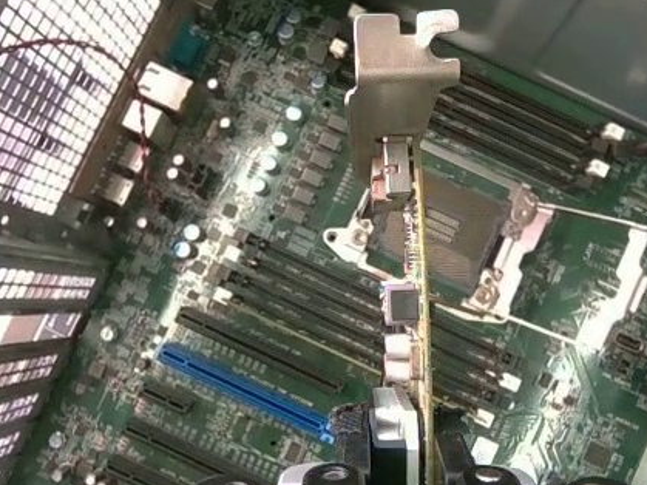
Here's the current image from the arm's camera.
Could you estimate how far the spot at pixel column 354, row 187 is from the camera in centimeters? Round it. 31
Could you estimate how far the spot at pixel column 377, row 343 is from the camera in centimeters? Round it. 30
Could you estimate how far the spot at pixel column 56, row 440 is from the camera in centimeters? Round it. 31
Could you estimate how far the spot at pixel column 323, row 179 is from the camera in centimeters? Round it. 31
Could you estimate how far the spot at pixel column 326, row 67 is from the camera in centimeters? Round it. 32
Could you estimate how far the spot at pixel column 16, row 323 is from the camera in centimeters? Round it. 25
